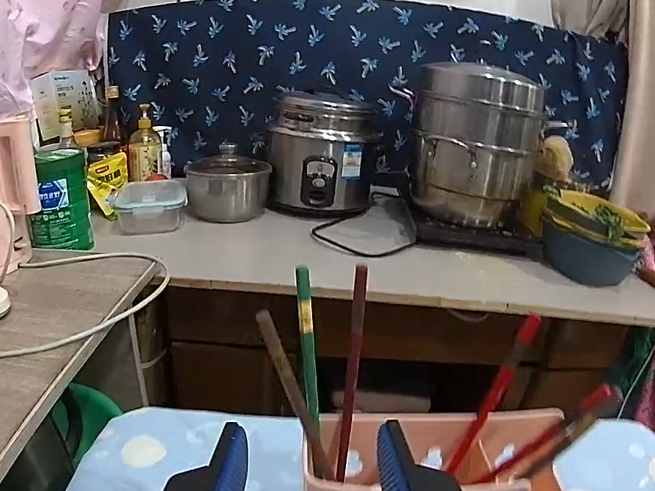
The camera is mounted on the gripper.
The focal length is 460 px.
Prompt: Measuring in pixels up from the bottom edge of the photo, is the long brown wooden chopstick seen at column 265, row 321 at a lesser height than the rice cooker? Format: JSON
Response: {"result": "yes"}

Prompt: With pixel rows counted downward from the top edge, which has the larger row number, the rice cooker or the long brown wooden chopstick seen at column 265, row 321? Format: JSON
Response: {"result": "the long brown wooden chopstick"}

